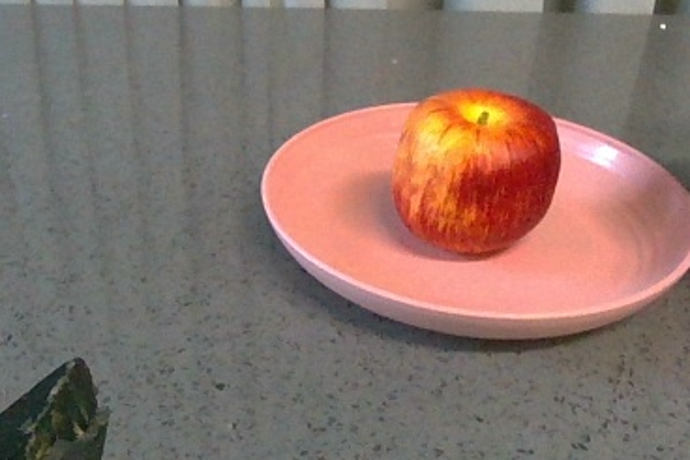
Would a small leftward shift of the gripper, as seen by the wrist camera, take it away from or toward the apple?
Away from
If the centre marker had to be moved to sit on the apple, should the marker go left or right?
Right
